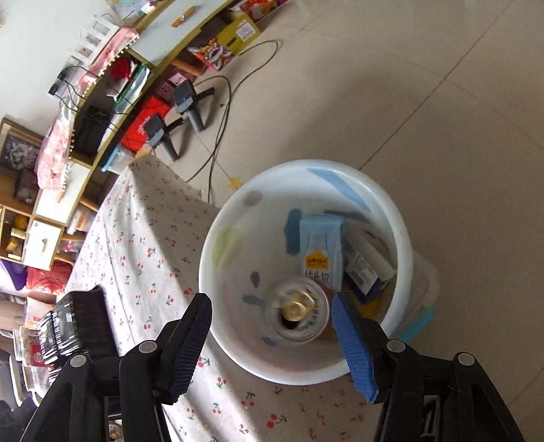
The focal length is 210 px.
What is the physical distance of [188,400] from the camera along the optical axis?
0.197m

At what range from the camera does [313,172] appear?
0.218 metres

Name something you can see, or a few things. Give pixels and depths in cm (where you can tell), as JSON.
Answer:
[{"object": "white trash bin", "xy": [218, 292], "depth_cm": 23.1}, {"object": "drink can", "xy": [298, 313]}]

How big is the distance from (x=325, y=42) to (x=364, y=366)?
0.958m

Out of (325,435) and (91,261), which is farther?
(91,261)

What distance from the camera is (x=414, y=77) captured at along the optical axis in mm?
499

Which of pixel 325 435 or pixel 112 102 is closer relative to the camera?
pixel 325 435

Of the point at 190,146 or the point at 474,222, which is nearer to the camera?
the point at 474,222

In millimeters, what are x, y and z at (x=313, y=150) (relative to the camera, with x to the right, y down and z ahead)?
(103, -194, 588)

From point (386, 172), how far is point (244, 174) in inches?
14.93

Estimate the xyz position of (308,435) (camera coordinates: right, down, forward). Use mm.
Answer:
(31, 183, 159)

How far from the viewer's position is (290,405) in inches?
7.15

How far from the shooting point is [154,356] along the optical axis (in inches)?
2.62

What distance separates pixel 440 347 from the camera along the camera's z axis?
344 millimetres

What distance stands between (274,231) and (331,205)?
0.077 metres

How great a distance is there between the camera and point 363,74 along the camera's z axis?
1.895ft

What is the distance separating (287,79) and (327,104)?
211 millimetres

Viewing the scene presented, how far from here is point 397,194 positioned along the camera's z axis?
0.463 m
